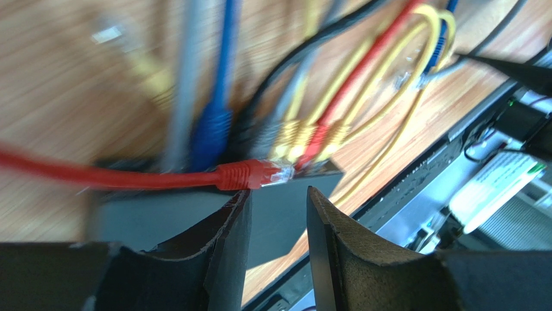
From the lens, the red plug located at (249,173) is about 138 millimetres away.
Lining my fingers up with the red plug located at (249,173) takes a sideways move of 14 millimetres left.
